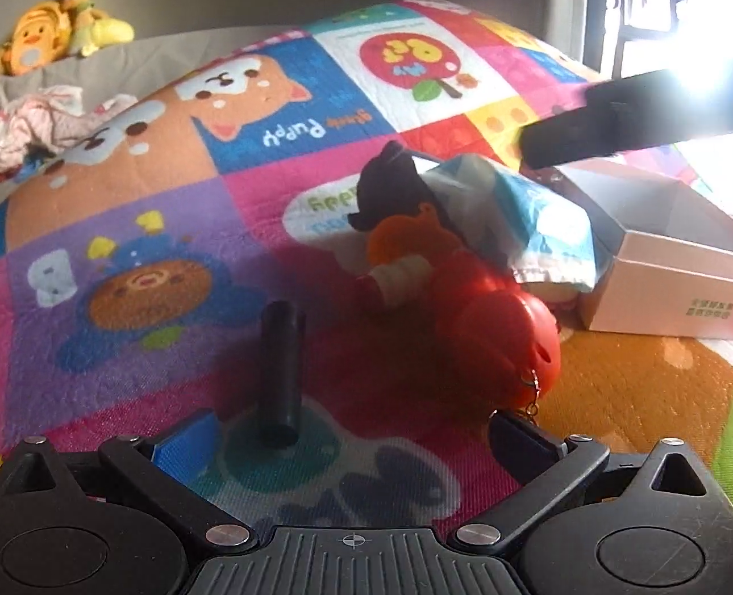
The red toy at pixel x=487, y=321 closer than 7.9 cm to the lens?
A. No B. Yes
A. No

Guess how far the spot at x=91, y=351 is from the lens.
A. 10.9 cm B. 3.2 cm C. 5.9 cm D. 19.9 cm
D. 19.9 cm

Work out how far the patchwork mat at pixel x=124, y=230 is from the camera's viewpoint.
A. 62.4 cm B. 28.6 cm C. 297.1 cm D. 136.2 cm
B. 28.6 cm

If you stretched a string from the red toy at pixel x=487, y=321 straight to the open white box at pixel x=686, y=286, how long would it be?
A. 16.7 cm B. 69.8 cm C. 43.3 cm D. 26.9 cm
A. 16.7 cm

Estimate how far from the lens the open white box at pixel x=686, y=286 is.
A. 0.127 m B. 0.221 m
B. 0.221 m

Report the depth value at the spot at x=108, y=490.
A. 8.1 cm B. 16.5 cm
A. 8.1 cm

